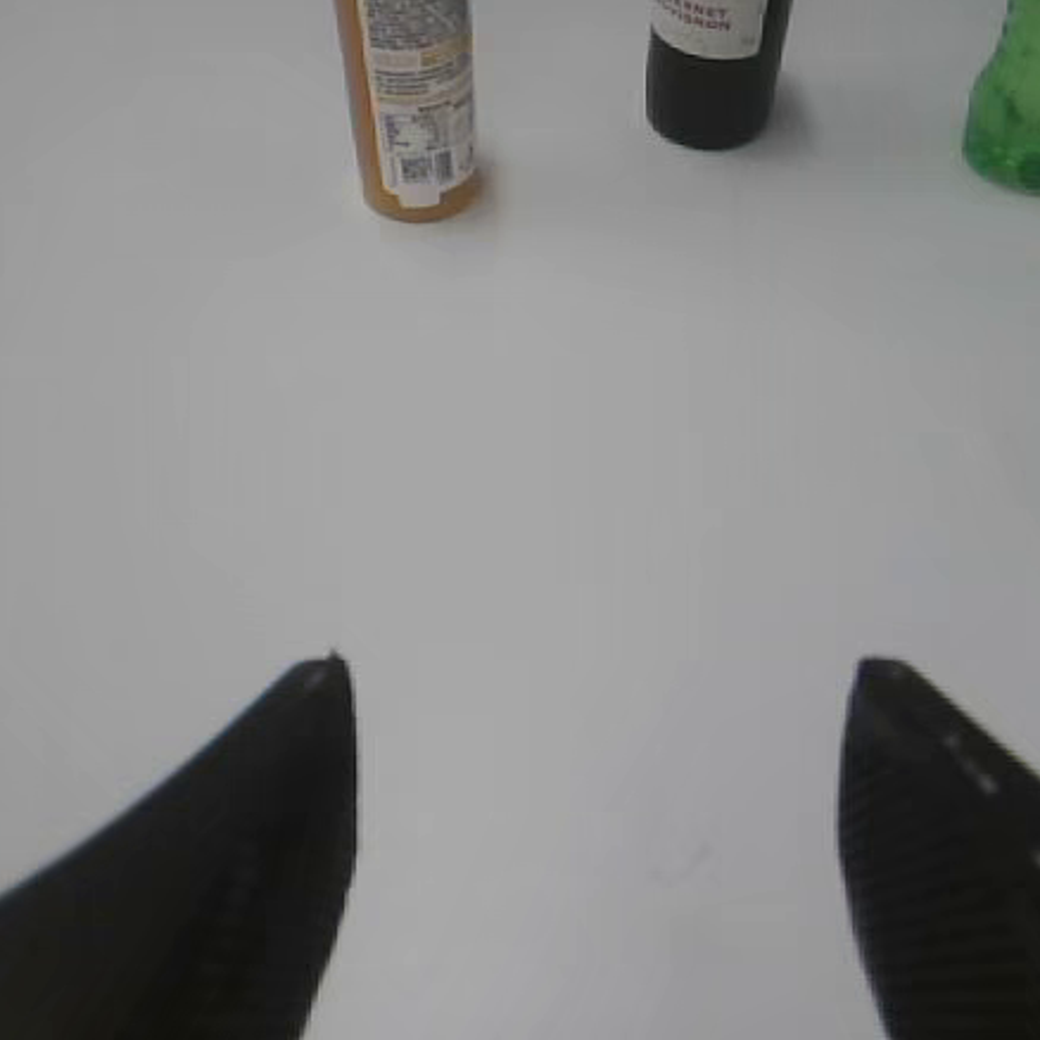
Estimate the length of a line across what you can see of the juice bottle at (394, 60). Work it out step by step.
Physical span ≈ 5.0 cm
Edge pixels: (343, 62), (471, 58)
Span in pixels = √((471 − 343)² + (62 − 58)²) = 128 px
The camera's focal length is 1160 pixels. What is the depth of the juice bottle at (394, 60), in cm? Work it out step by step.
Distance from the camera = focal length × physical span / span in pixels = 1160 × 5.0 / 128 = 45.3 cm
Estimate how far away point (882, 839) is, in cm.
10.5
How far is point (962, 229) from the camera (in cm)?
51.5
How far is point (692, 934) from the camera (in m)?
0.323
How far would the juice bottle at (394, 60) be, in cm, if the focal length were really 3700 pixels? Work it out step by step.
Distance from the camera = focal length × physical span / span in pixels = 3700 × 5.0 / 128 = 144.5 cm
